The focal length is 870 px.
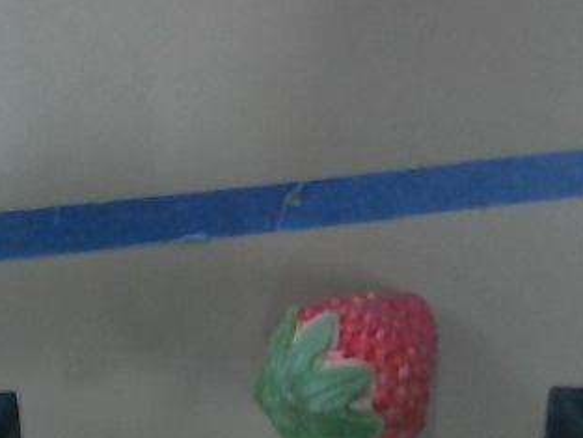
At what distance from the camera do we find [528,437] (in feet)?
0.642

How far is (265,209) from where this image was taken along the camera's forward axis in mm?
171

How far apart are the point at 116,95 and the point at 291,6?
36 mm

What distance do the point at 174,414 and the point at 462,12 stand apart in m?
0.099

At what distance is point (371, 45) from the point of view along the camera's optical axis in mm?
166

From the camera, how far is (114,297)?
17.1cm

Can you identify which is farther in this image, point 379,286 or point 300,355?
point 379,286

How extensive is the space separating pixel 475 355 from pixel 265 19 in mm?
83

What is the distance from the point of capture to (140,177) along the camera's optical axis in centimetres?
16.5

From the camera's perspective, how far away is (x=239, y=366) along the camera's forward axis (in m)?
0.180

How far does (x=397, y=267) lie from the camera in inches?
7.08

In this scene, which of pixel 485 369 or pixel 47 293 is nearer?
pixel 47 293

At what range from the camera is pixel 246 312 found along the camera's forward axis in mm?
177

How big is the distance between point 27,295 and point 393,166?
0.076 meters

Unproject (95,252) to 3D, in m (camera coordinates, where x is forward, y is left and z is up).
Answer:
(0.168, 0.038, -0.007)

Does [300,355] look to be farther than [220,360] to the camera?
No

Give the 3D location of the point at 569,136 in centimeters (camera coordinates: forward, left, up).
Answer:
(17.8, -5.5, 1.6)

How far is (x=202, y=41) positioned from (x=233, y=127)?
0.017 m

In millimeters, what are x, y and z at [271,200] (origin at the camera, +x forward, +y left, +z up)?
(171, 4, 4)

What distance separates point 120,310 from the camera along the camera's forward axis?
172 mm

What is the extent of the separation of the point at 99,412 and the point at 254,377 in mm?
33
